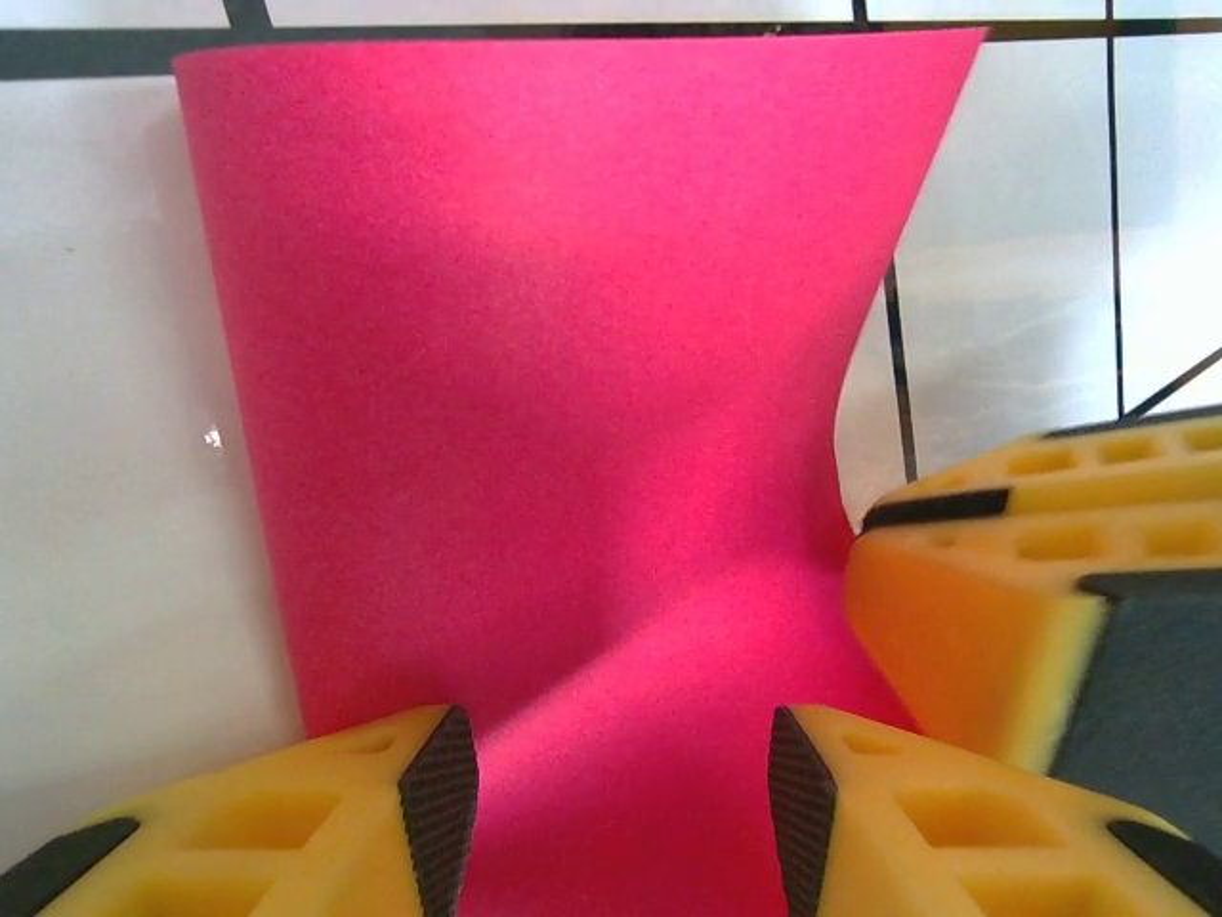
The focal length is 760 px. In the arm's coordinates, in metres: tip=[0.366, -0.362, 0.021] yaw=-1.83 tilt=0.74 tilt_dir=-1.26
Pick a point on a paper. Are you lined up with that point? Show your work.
Paper: at (554, 383)
Going straight down, the gripper lands at: (571, 711)
Error right in the picture: about -0.005 m
Error up in the picture: about 0.044 m
Picture right, in the arm's axes = (cos(yaw), sin(yaw)) = (cos(-1.83), sin(-1.83)) = (-0.256, -0.967)
Picture up, in the arm's axes = (-sin(yaw), cos(yaw)) = (0.967, -0.256)
Move = error right * picture right + error up * picture up = -0.005 * (-0.256, -0.967) + 0.044 * (0.967, -0.256) = (0.044, -0.006) m
Target = tip + move = (0.366, -0.362) + (0.044, -0.006) = (0.410, -0.368) m
Distance to move = sqrt(0.044^2 + (-0.006)^2) = 0.044 m
Lined up (within 0.02 m)? 0.044 >= 0.02, so no
